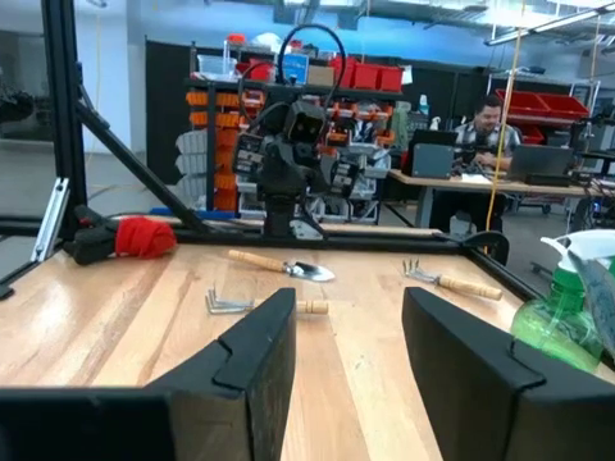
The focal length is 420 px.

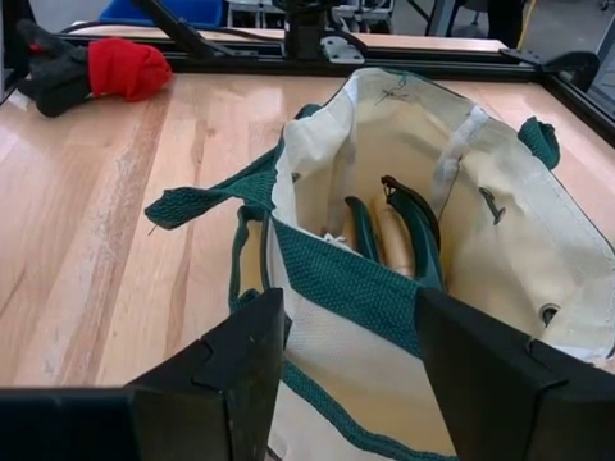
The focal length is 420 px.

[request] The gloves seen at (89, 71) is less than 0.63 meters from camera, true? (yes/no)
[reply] yes
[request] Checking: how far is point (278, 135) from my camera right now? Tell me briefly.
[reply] 0.46 meters from the camera.
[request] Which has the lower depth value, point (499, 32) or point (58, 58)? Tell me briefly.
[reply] Point (58, 58) is the nearer one.
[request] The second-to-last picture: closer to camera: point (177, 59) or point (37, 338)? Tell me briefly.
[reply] Point (37, 338) is closer to the camera.
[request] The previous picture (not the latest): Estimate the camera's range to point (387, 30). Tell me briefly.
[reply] Roughly 4.81 meters from the viewpoint.
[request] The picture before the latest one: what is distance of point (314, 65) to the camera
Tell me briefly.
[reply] Roughly 2.38 meters from the viewpoint.
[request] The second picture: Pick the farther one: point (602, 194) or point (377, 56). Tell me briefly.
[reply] Point (377, 56), it's more distant.
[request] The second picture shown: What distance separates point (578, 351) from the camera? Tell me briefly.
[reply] Its depth is about 0.14 meters.
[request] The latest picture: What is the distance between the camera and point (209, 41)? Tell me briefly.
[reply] The depth is 0.56 meters.
